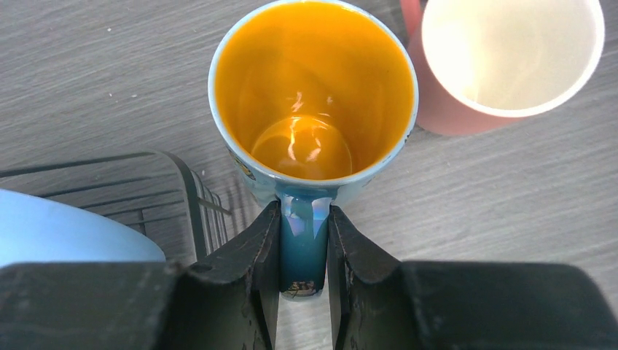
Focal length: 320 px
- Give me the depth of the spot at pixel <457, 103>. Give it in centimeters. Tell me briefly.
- Roughly 15.3 cm.
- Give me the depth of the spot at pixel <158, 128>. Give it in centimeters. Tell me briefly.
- Roughly 26.5 cm.
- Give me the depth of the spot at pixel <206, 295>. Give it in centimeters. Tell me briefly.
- Roughly 4.4 cm.
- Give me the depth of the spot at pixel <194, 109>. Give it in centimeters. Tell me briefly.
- Roughly 26.4 cm.
